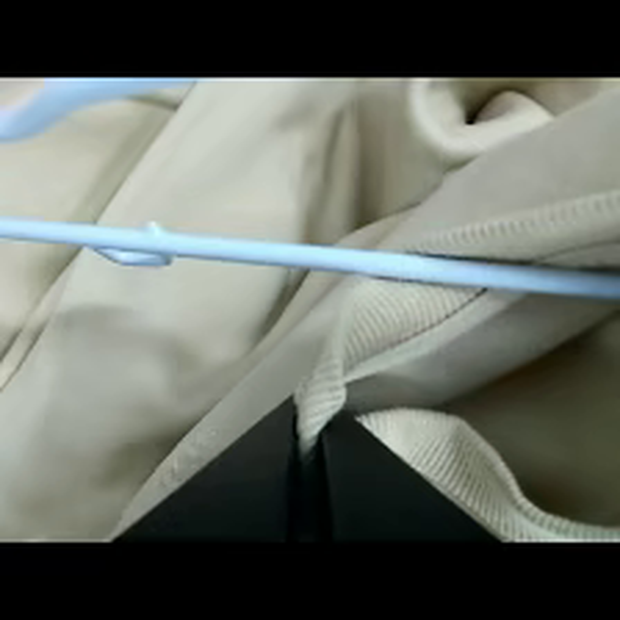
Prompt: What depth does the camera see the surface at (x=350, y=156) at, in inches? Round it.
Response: 12 inches

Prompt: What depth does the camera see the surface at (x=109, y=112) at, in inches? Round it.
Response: 12 inches

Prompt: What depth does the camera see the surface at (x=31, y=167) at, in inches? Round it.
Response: 12 inches

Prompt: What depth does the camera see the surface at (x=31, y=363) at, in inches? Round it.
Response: 12 inches

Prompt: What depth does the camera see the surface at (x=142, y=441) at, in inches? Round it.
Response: 12 inches

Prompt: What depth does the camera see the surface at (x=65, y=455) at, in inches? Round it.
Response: 12 inches

